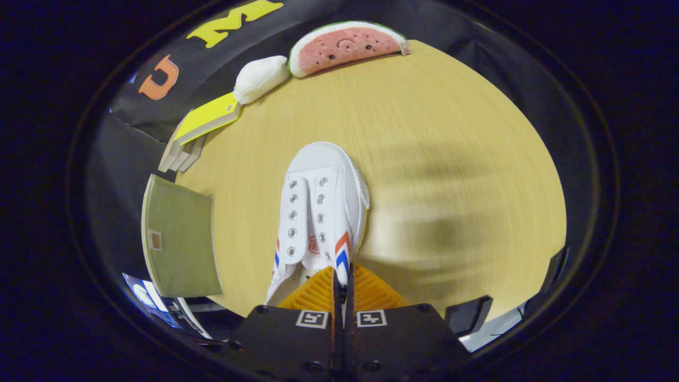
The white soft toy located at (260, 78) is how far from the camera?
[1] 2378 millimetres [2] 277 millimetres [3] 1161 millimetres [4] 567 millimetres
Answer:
[2] 277 millimetres
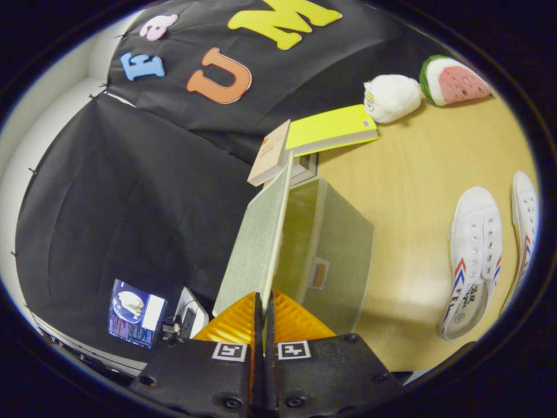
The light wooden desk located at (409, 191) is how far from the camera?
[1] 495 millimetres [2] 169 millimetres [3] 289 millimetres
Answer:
[3] 289 millimetres
